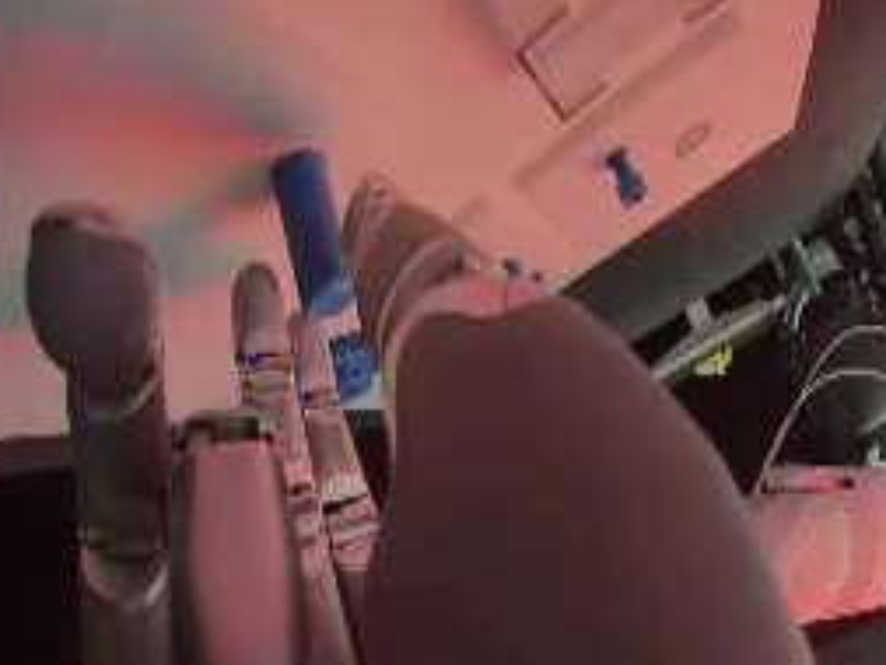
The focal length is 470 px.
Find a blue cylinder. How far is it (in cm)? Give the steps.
Position in the image: (302, 180)
Edge pixels: (294, 151), (331, 311)
Apparent size = √((331 − 294)² + (311 − 151)²) = 164 px
Real size ≈ 4.0 cm
Depth = focal length × real size / apparent size = 470 × 4.0 / 164 = 11.5 cm
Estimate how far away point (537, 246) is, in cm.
25.8
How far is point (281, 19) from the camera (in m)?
0.10
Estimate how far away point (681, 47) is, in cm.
15.3
